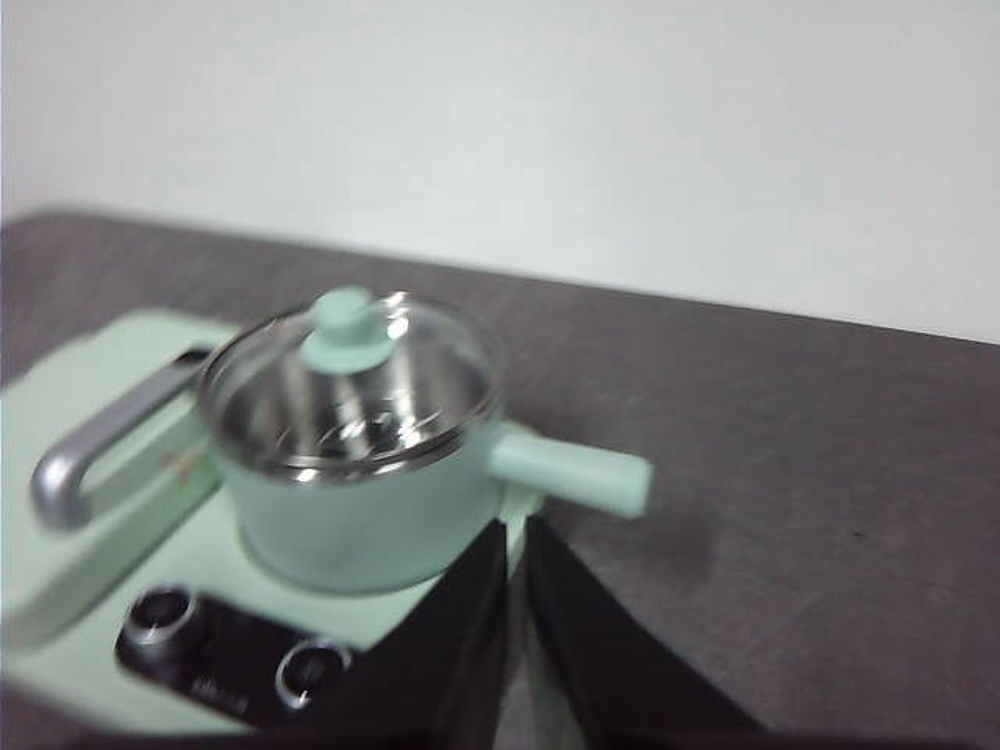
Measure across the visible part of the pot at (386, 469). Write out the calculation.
Actual size ~ 15.6 cm
Edge pixels: (335, 289), (421, 578)
Apparent size = sqrt((421 - 335)**2 + (578 - 289)**2) = 302 px
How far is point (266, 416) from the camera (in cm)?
40.5
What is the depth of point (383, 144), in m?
0.767
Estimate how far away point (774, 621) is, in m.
0.415
